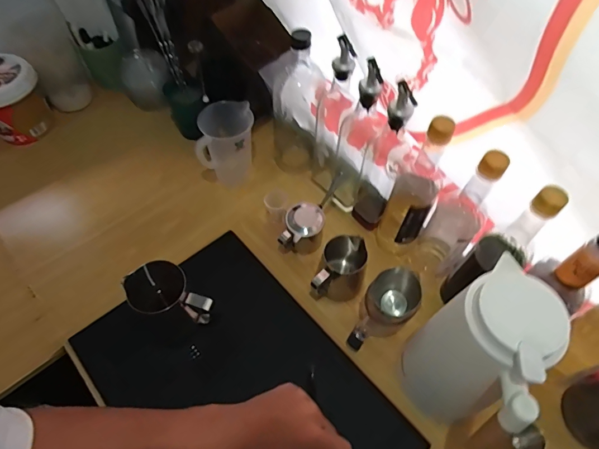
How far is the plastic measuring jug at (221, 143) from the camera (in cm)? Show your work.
Edge pixels: (225, 100), (225, 184)
True size ≈ 15.4 cm
Size in the image = 184 − 100 = 84 px
Focal length ≈ 400 px
Distance from the camera = focal length × true size ÷ size in the image = 400 × 15.4 ÷ 84 = 73.3 cm
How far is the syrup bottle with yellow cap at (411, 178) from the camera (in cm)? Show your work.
Edge pixels: (444, 116), (392, 253)
True size ≈ 22.2 cm
Size in the image = √((444 − 392)² + (253 − 116)²) = 147 px
Distance from the camera = focal length × true size ÷ size in the image = 400 × 22.2 ÷ 147 = 60.4 cm
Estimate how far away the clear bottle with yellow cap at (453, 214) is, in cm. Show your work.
Edge pixels: (496, 150), (422, 278)
True size ≈ 21.7 cm
Size in the image = √((496 − 422)² + (278 − 150)²) = 148 px
Distance from the camera = focal length × true size ÷ size in the image = 400 × 21.7 ÷ 148 = 58.6 cm
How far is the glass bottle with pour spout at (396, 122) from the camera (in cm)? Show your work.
Edge pixels: (405, 81), (360, 224)
True size ≈ 23.5 cm
Size in the image = √((405 − 360)² + (224 − 81)²) = 150 px
Distance from the camera = focal length × true size ÷ size in the image = 400 × 23.5 ÷ 150 = 62.7 cm
